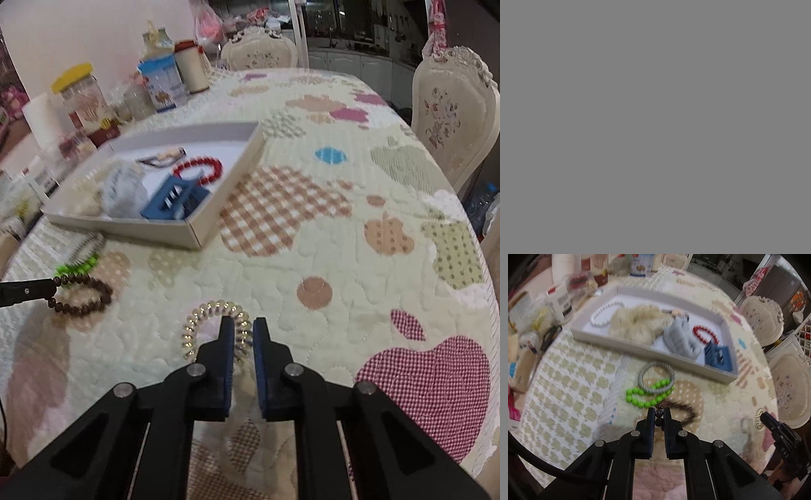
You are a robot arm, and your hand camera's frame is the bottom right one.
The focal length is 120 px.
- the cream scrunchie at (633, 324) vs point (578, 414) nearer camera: point (578, 414)
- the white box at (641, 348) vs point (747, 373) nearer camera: the white box at (641, 348)
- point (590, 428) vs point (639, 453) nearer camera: point (639, 453)
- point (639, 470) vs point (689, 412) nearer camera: point (639, 470)
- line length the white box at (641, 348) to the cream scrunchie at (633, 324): 5.0 cm
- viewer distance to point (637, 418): 15.7 cm
